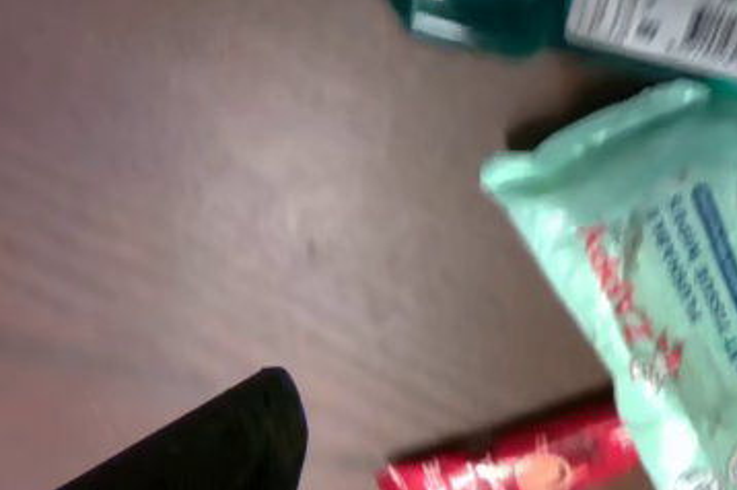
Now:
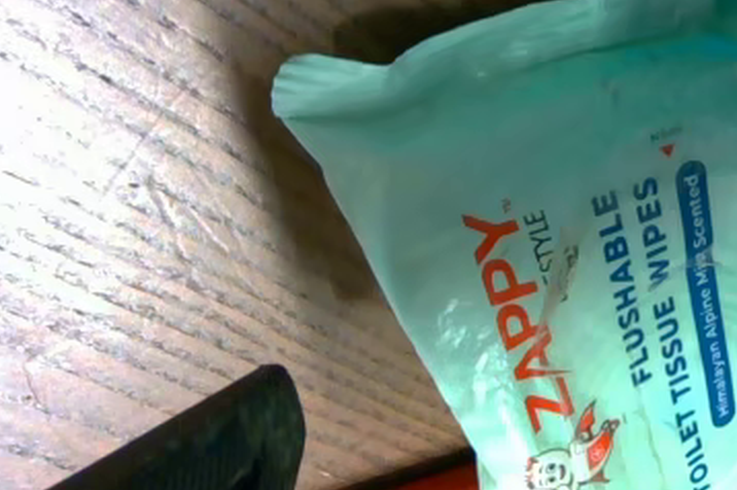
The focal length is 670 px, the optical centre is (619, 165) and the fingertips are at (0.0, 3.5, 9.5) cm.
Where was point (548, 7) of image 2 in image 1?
[612, 108]
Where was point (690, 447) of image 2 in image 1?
out of view
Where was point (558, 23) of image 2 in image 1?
[618, 117]
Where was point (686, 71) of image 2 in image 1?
[690, 134]
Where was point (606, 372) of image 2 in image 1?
[671, 311]
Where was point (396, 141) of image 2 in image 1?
[541, 190]
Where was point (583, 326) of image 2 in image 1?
[651, 283]
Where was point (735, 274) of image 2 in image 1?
out of view
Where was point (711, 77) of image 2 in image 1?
[705, 136]
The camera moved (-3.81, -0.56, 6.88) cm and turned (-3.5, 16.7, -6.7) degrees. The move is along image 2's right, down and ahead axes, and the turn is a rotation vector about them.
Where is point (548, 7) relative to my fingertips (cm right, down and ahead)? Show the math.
In image 1: (612, 108)
Lens distortion: small
With the camera's turn undone = (612, 108) rotated by (3.5, -16.7, 6.7) degrees = (420, 50)
Parallax in x = 420 − 548 = -128 px
Pixels from centre = 420 − 619 = -199 px
Depth = (focal length × move right − pixels from centre × move ahead) / parallax = (670 × (-3.81) − (-199) × 6.88) / (-128) = (-2552.7 − (-1369.12)) / (-128) = -1183.58 / (-128) = 9.2 cm
Right of the camera = (x − centre x) × depth / focal length = (548 − 619) × 9.2 / 670 = -1.0 cm
Down from the camera = (y − centre y) × depth / focal length = (7 − 165) × 9.2 / 670 = -2.2 cm
Offset = (right, down, depth) − fingertips = (-1.0, -2.2, 9.2) − (0.0, 3.5, 9.5) = (-1.0, -5.7, -0.3) cm
Between the fingers? no
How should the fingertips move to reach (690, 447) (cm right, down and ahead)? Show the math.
In image 1: out of view, so can't triangulate
Depth by eye ≈ 10.9 cm
Right of the camera = (x − centre x) × depth / focal length = (690 − 619) × 10.9 / 670 = 1.2 cm
Down from the camera = (y − centre y) × depth / focal length = (447 − 165) × 10.9 / 670 = 4.6 cm
Offset = (right, down, depth) − fingertips = (1.2, 4.6, 10.9) − (0.0, 3.5, 9.5) = (1.2, 1.1, 1.4) cm
Between the fingers? maybe
